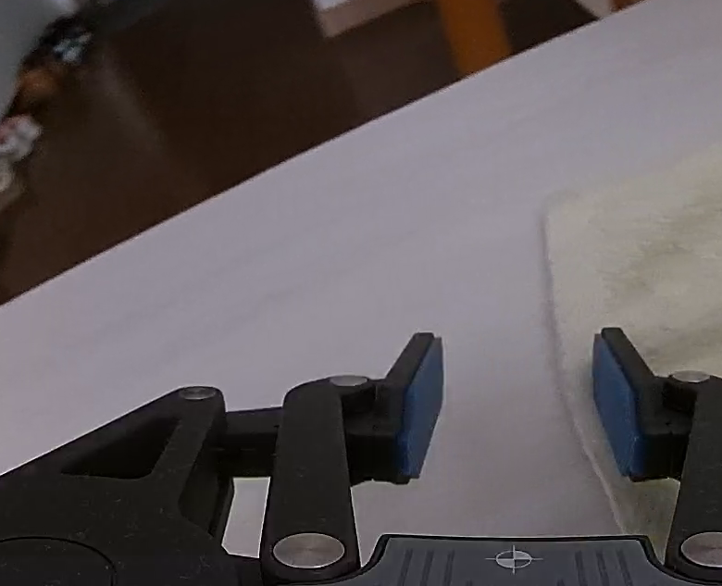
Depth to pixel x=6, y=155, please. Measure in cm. 207.0 centimeters
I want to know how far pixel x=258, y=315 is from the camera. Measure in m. 0.234 meters
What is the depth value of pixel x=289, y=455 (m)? 0.088 meters
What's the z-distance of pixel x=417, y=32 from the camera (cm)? 165.5 centimeters
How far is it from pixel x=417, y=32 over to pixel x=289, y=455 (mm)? 1710 millimeters
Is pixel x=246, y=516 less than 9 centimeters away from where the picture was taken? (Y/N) N
